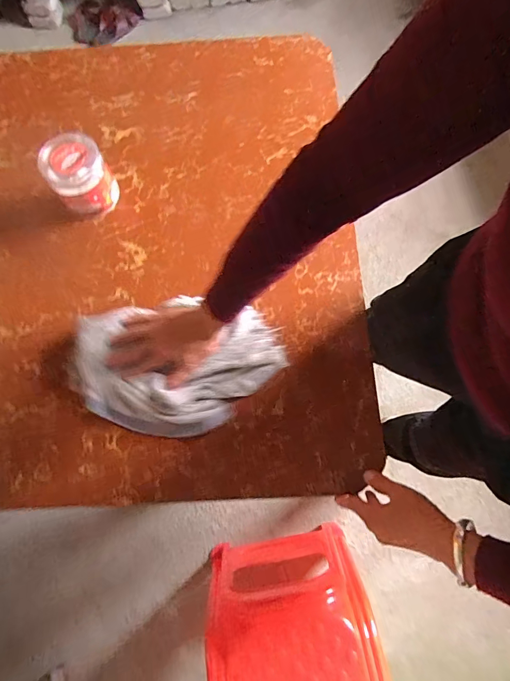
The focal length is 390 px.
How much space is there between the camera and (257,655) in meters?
0.594

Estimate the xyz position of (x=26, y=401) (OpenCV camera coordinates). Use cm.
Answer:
(-32.0, 8.5, 54.7)

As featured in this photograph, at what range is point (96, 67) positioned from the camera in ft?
2.411

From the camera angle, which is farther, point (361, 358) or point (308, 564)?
point (308, 564)

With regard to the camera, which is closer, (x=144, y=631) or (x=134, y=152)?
(x=134, y=152)

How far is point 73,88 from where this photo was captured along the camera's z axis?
73.0 cm

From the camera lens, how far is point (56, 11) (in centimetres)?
154.8

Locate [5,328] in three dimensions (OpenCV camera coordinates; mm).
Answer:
(-367, -17, 575)

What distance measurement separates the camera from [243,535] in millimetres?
1065

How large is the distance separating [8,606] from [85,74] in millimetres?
1231

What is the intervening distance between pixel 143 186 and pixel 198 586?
3.192ft

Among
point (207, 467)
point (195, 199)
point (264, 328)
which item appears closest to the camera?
point (207, 467)

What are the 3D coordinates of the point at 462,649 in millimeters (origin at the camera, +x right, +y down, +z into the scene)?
(510, 756, 959)

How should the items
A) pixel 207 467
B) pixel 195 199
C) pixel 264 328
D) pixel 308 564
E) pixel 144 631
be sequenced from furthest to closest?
pixel 144 631 → pixel 308 564 → pixel 195 199 → pixel 264 328 → pixel 207 467

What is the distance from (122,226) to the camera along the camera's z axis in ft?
2.051

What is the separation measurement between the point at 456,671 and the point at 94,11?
8.155 feet

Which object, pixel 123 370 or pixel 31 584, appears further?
pixel 31 584

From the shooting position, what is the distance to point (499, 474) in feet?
1.223

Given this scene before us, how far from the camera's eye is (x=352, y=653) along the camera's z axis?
0.605 metres

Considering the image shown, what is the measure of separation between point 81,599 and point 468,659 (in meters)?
0.972

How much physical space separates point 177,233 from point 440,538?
0.523 metres

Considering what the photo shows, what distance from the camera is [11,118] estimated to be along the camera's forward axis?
675 millimetres

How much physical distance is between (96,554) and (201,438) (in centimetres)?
76.8
